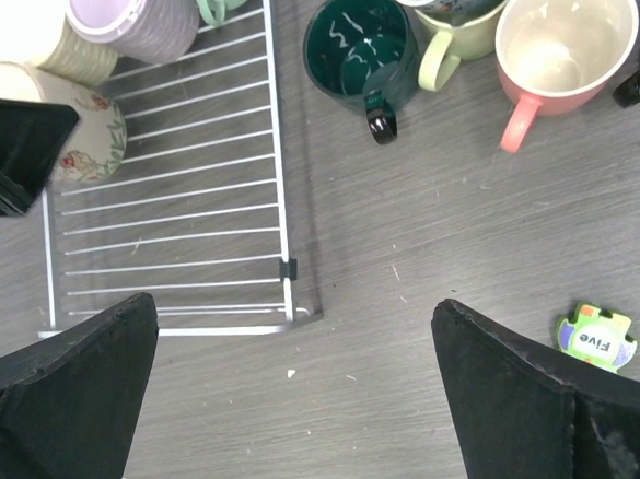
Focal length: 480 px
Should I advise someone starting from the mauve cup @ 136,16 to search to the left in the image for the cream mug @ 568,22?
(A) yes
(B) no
B
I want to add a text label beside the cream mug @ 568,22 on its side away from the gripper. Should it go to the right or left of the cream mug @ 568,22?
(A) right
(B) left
A
